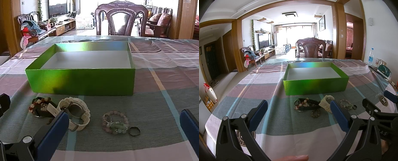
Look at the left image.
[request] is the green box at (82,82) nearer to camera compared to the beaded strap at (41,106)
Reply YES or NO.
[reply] NO.
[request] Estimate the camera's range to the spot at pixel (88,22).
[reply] 472.9 cm.
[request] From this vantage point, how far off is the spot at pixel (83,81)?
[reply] 29.9 cm.
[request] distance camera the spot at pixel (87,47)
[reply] 46.4 cm.
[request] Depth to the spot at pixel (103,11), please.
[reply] 102.3 cm.
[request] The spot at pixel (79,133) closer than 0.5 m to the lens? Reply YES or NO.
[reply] YES.
